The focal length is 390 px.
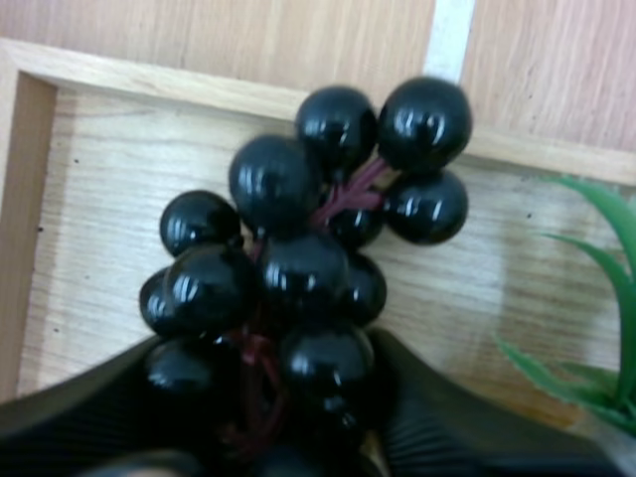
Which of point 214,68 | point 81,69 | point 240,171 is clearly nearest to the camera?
point 240,171

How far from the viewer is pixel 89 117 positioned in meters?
0.125

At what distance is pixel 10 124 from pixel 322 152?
3.79 inches

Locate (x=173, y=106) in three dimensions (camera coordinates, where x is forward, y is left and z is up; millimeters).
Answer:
(118, 45, 41)

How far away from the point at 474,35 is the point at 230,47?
0.261 ft

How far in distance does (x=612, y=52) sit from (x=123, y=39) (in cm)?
15.9

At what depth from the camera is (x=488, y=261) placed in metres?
0.118

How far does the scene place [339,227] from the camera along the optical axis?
0.309ft

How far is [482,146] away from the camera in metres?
0.102

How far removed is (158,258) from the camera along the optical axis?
0.127 m

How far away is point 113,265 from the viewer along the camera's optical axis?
0.129 m

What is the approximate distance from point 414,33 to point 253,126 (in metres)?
0.060

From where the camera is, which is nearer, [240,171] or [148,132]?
[240,171]

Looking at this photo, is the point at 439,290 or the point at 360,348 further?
the point at 439,290

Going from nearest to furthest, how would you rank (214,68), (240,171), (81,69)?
1. (240,171)
2. (81,69)
3. (214,68)

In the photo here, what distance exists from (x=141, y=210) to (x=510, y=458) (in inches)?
4.71

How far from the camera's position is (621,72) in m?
0.119

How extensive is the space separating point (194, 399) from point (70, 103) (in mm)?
104

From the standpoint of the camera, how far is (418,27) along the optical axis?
123 mm

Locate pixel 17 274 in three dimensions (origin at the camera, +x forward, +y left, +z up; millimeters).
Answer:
(125, 99, -11)

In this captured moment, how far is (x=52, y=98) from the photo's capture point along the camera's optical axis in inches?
4.85

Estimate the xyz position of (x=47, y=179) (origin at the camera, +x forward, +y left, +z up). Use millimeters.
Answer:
(128, 91, 21)

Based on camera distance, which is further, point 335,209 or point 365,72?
point 365,72
